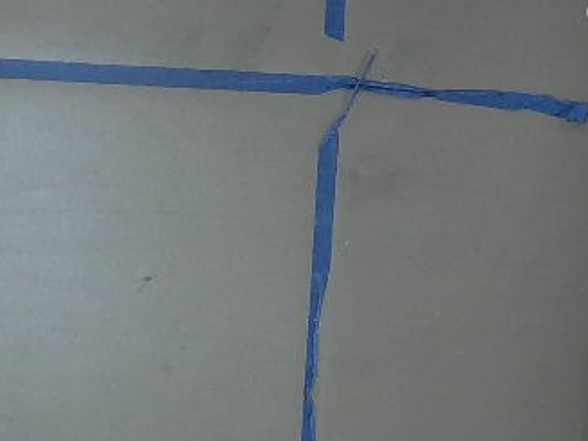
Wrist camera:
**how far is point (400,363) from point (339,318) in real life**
4.3 centimeters

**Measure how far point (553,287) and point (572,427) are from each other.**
8.5 centimeters

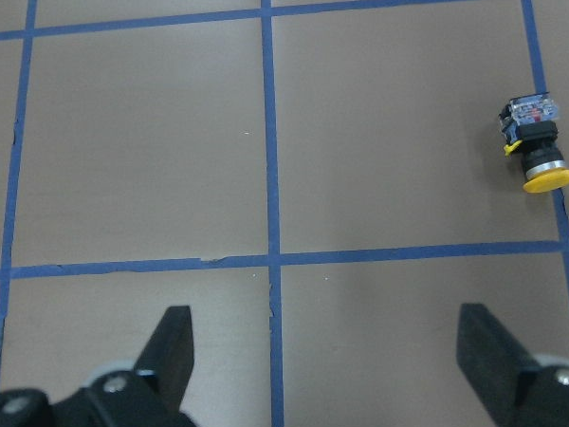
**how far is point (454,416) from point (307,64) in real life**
32.2 centimeters

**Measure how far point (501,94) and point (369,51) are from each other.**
12.4 centimeters

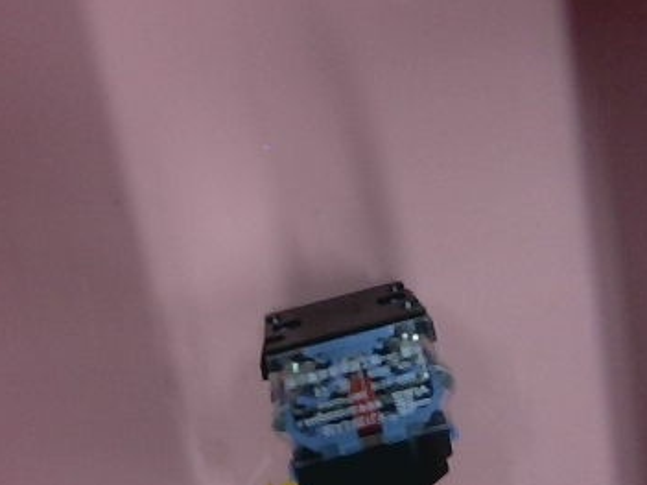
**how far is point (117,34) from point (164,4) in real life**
1.1 centimeters

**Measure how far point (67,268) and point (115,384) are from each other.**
2.8 centimeters

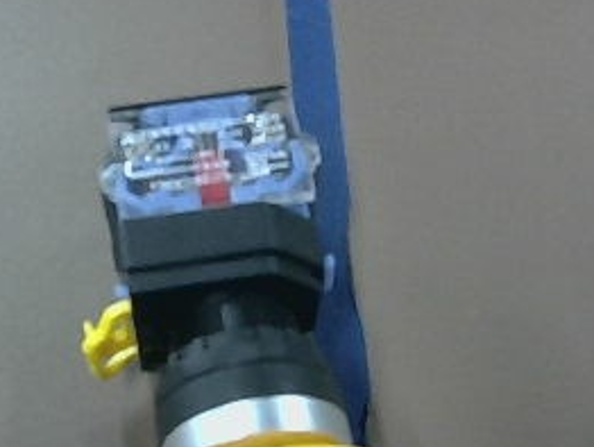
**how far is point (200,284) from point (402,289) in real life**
5.1 centimeters

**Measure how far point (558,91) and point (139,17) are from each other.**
9.1 centimeters

